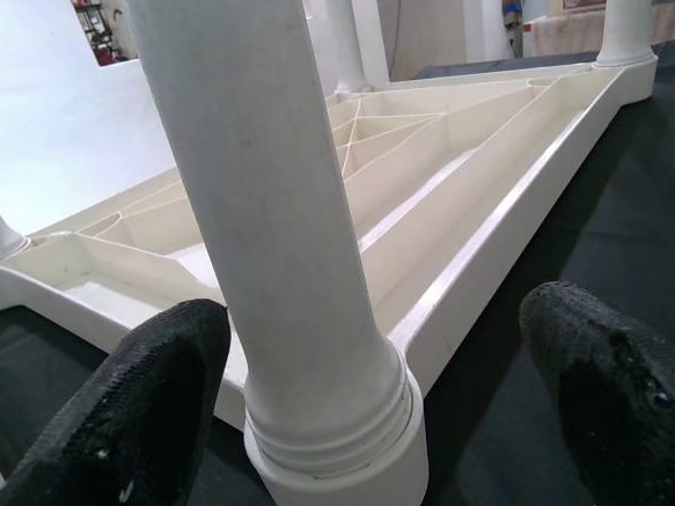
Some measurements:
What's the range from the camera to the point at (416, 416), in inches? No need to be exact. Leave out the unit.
5
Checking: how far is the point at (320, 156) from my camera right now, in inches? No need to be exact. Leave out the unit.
4
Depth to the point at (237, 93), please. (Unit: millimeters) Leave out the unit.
85
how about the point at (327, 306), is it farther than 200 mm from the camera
no
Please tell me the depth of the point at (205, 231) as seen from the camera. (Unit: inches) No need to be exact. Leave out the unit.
4
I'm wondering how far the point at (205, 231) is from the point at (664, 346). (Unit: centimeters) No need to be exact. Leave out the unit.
8
